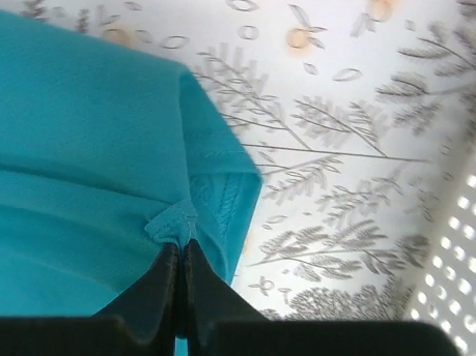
Centering the tool tip on the teal cloth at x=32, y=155 calls for a sideways translation of 61mm left.
The along-axis distance from the fingertips to the teal cloth works out to 37mm.
